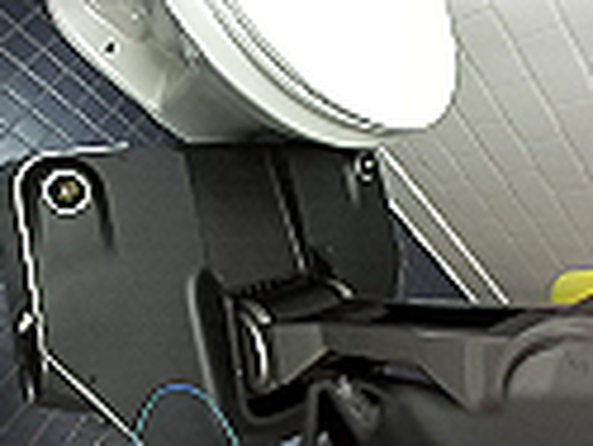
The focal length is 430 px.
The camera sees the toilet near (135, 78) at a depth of 85 centimeters.
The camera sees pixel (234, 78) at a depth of 55 centimeters.
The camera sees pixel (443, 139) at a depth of 105 centimeters.
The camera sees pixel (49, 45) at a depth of 78 centimeters.
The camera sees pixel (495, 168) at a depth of 105 centimeters.
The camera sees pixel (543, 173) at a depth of 100 centimeters.
